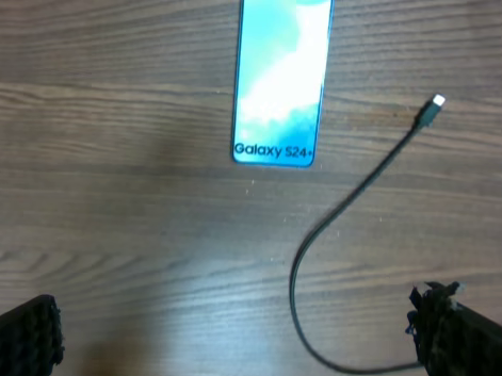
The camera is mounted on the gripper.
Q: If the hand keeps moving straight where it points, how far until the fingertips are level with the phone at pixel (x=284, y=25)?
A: 249 mm
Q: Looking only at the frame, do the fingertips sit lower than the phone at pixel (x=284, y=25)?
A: Yes
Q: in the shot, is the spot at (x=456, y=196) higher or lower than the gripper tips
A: Higher
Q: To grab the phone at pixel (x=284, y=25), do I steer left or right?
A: Right
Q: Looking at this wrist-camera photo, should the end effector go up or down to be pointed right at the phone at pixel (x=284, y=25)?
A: Up
